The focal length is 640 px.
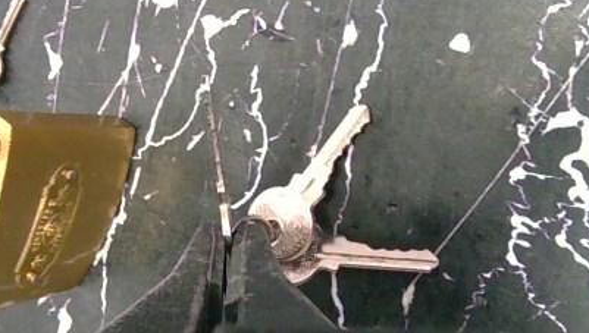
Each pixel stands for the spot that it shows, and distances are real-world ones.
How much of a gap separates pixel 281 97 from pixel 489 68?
0.171ft

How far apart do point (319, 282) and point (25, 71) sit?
0.384 ft

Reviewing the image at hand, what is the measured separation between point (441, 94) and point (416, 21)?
1.8 cm

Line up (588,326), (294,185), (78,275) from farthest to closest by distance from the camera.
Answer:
(78,275)
(294,185)
(588,326)

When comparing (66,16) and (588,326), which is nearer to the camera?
(588,326)

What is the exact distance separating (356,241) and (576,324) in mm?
52

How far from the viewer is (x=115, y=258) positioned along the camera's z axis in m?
0.191

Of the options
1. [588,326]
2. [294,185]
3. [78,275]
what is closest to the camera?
[588,326]

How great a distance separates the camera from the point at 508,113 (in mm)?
144

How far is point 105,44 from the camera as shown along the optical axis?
0.617 feet

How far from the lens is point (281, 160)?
16.7cm

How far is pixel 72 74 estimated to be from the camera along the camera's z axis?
19.3 cm

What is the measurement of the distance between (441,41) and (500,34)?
1.3 centimetres

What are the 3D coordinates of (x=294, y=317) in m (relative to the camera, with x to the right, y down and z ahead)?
(0.000, 0.021, 0.089)

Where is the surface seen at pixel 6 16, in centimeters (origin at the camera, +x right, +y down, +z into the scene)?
(-9.3, -4.8, 20.1)

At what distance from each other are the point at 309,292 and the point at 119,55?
8.8cm

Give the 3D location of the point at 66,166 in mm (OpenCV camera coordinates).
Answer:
(-59, 0, 161)

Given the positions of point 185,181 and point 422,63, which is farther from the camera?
point 185,181

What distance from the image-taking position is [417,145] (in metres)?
0.153

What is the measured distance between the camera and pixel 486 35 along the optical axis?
0.476 ft

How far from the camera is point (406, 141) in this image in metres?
0.154

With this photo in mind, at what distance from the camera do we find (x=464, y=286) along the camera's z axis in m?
0.151

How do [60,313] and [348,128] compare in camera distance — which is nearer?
[348,128]
